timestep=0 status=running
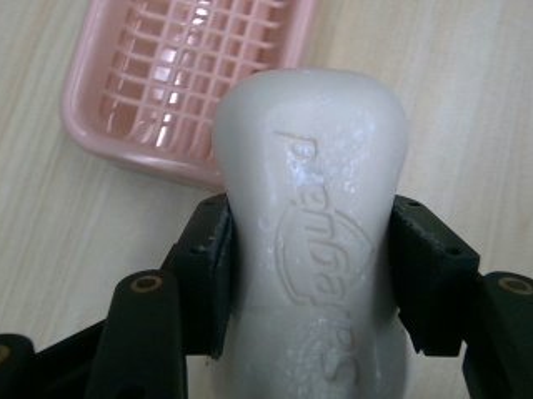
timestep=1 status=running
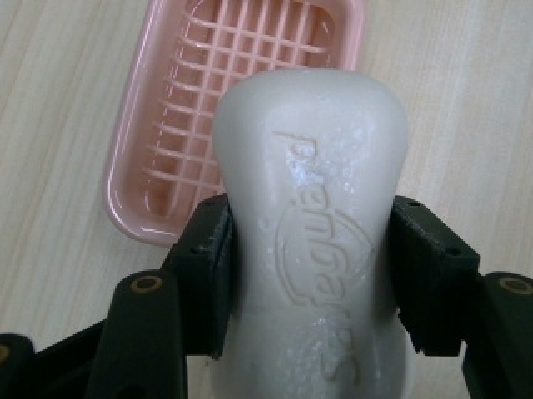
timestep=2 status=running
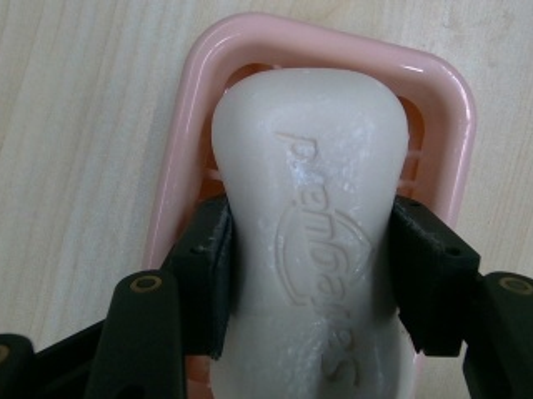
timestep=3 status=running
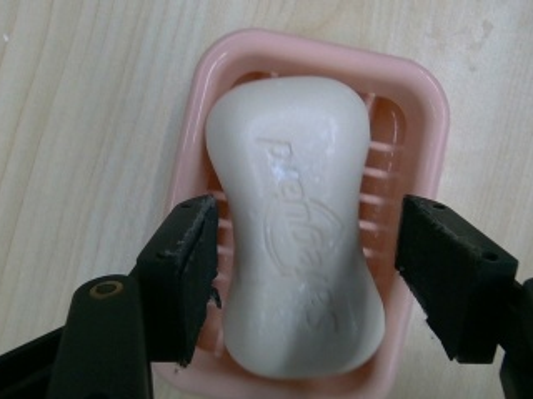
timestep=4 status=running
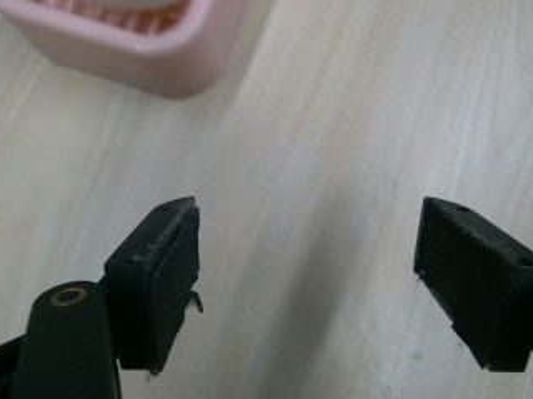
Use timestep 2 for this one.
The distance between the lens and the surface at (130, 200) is 13.1cm.
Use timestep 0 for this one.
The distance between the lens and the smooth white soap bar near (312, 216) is 7.2cm.
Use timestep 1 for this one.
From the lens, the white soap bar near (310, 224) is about 7.3cm away.
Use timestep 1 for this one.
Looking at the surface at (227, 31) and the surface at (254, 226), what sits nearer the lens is the surface at (254, 226).
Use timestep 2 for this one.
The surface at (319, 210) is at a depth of 7.2cm.
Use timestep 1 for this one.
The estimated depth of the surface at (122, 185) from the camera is 14.0cm.
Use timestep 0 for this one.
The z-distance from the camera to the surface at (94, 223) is 16.8cm.
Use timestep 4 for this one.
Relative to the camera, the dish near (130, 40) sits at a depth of 12.3cm.
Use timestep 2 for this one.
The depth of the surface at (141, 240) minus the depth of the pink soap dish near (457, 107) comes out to 3.0cm.
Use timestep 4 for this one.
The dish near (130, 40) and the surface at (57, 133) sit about 5.8cm from each other.
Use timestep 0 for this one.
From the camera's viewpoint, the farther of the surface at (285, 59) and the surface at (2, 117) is the surface at (2, 117).
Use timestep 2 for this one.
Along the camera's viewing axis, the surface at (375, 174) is 7.5cm out.
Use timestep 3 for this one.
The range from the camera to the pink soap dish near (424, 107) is 11.7cm.
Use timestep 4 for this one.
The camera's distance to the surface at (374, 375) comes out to 13.9cm.
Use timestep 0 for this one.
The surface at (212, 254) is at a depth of 7.0cm.
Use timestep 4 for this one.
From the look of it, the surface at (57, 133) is 15.3cm from the camera.
